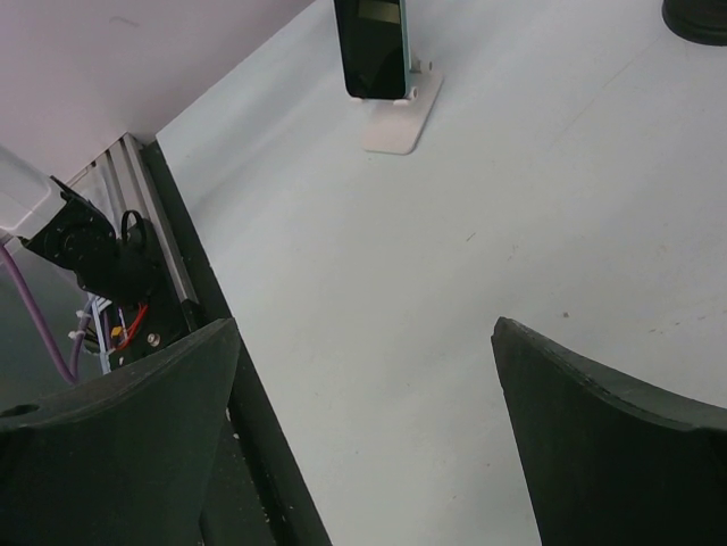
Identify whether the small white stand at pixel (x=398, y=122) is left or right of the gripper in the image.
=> With respect to the fingers, the small white stand is located on the right.
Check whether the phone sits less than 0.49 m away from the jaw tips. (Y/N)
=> Y
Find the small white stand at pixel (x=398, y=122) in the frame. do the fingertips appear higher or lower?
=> The fingertips are lower in the frame.
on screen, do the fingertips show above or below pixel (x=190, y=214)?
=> In the image, the fingertips are below pixel (x=190, y=214).
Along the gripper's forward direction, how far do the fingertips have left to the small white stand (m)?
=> In the pointing direction, the distance still to close between the jaws and the small white stand is 0.350 m.
